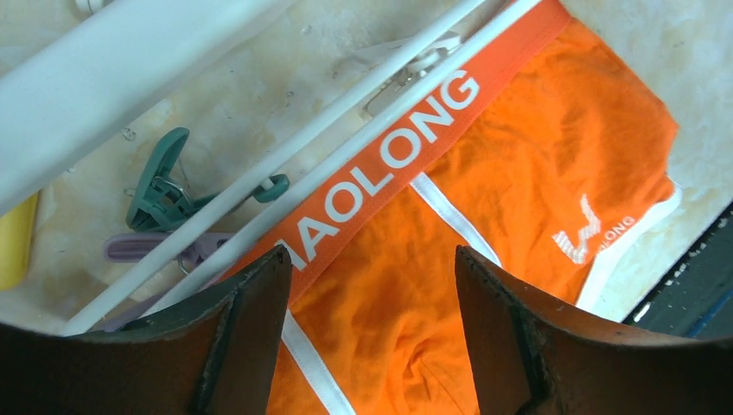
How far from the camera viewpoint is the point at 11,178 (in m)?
0.105

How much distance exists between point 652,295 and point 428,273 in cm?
20.7

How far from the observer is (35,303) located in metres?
0.153

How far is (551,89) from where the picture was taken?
0.201 m

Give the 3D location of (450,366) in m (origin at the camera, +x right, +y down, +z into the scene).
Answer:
(0.044, 0.089, 0.208)

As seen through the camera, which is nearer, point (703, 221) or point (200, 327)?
point (200, 327)

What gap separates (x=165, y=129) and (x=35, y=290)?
85 mm

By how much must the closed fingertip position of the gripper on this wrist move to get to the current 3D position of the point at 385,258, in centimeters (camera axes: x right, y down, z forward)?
(0.6, 0.6, 3.9)

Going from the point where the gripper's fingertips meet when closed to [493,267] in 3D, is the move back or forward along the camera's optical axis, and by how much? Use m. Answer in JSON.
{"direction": "back", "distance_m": 0.031}

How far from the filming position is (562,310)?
0.084 metres

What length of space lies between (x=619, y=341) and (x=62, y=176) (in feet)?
0.609

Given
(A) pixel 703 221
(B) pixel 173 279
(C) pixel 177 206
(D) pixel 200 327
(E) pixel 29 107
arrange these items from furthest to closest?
(A) pixel 703 221 > (B) pixel 173 279 > (C) pixel 177 206 > (E) pixel 29 107 > (D) pixel 200 327

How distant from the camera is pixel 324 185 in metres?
0.173

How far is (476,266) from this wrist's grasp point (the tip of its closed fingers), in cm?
4.4

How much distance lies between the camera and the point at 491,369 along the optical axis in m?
0.105

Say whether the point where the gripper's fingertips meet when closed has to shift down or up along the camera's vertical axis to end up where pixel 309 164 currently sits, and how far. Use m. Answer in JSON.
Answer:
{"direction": "up", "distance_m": 0.039}

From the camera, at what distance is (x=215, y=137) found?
16.0cm

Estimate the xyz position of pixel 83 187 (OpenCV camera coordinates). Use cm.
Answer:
(-11.6, -0.8, 14.8)

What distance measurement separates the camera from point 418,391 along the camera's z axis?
202 mm

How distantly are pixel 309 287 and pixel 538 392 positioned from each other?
0.112m

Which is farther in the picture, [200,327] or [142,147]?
[142,147]

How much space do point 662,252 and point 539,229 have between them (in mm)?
136

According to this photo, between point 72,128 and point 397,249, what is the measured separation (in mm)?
138

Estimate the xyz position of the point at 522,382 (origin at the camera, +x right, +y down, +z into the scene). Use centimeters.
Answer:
(3.3, 3.9, 8.3)

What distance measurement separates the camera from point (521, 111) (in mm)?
198

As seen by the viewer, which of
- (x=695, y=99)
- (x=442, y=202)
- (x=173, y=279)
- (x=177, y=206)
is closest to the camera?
(x=177, y=206)

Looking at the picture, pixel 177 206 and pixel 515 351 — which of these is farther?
pixel 177 206
